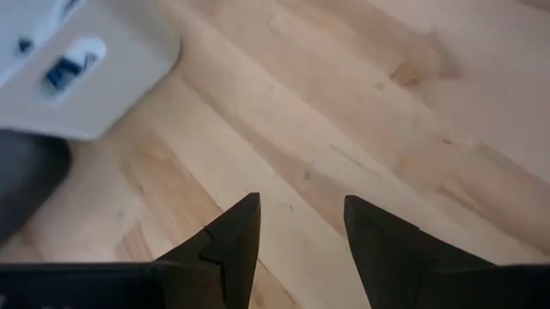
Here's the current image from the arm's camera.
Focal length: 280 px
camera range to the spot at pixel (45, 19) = 28.8 centimetres
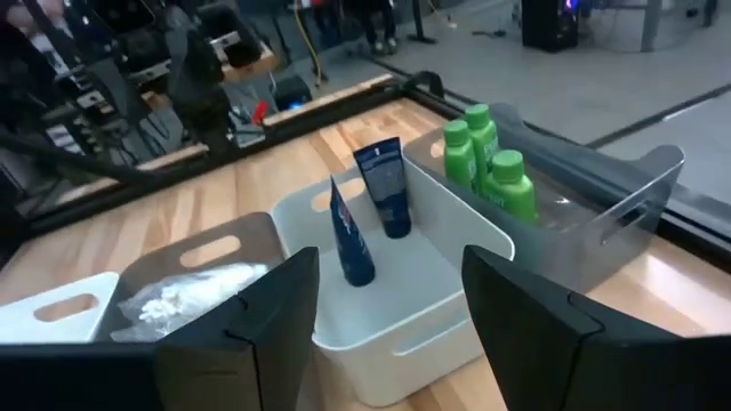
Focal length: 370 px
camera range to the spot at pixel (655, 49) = 267.8 centimetres
